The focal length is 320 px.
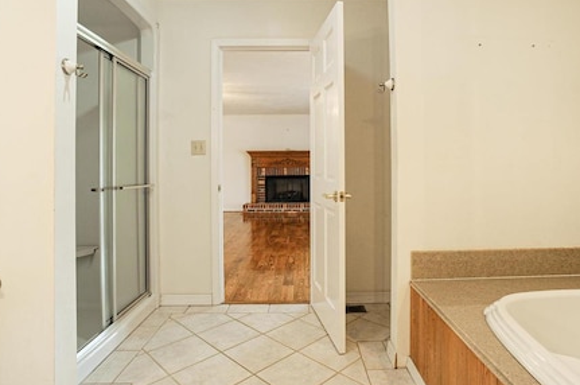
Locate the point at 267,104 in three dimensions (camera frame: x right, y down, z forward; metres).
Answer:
(-0.45, -1.84, 6.48)

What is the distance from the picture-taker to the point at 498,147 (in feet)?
5.17

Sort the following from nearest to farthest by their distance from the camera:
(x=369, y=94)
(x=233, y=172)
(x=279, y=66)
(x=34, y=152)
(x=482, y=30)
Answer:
1. (x=34, y=152)
2. (x=482, y=30)
3. (x=369, y=94)
4. (x=279, y=66)
5. (x=233, y=172)

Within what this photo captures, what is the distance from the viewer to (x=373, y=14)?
2293 millimetres

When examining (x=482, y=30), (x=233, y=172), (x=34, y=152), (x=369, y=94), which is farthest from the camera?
(x=233, y=172)

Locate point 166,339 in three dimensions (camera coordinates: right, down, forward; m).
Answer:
(-0.73, 0.86, 2.04)

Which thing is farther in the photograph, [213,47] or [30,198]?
[213,47]

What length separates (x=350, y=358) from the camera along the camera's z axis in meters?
1.79

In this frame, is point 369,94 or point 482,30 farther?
point 369,94

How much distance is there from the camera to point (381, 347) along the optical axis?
187 cm

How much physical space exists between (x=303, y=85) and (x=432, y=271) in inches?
159

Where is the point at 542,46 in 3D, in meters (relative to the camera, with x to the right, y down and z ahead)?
(1.29, -0.74, 1.52)

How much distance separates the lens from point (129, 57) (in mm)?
2226

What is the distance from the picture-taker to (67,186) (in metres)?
1.37

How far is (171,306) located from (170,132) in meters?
1.29

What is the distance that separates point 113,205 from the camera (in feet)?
6.87

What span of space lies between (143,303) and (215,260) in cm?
54

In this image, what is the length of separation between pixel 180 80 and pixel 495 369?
244 centimetres

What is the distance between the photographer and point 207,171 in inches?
96.7

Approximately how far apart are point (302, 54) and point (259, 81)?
1302 mm

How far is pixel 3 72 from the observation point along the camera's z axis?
125 centimetres

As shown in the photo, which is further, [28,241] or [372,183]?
[372,183]

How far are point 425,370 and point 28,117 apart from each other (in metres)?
1.94
